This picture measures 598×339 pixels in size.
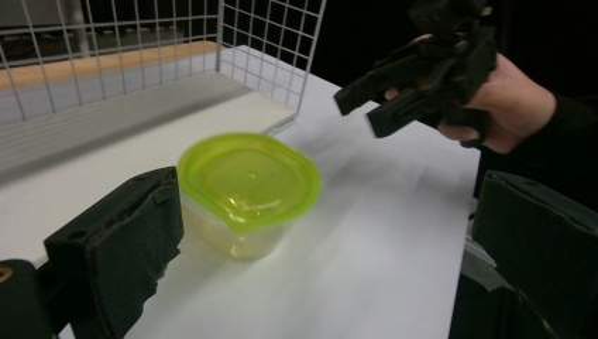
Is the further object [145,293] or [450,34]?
[450,34]

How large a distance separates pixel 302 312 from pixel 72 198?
0.20 meters

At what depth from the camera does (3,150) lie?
0.26 metres

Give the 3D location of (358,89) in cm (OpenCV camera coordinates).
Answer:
(5.9, -8.0, 30.5)

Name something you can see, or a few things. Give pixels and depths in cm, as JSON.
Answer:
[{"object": "container", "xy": [247, 184], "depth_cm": 22.9}]

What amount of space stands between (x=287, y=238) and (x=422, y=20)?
215 mm

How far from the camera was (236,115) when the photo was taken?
383 millimetres

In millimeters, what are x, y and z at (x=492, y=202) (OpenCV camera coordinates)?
(52, 9, 81)

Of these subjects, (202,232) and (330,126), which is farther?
(330,126)

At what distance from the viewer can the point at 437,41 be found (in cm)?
25.9

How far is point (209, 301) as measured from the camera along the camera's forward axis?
0.21 meters

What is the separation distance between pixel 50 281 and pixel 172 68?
476 mm

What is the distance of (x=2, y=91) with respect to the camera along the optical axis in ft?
1.11

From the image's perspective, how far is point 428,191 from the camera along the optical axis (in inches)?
14.69

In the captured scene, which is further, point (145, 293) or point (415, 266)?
point (415, 266)

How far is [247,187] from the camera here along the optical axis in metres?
0.23

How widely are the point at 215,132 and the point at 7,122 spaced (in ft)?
0.61

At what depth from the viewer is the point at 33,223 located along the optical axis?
0.690 feet
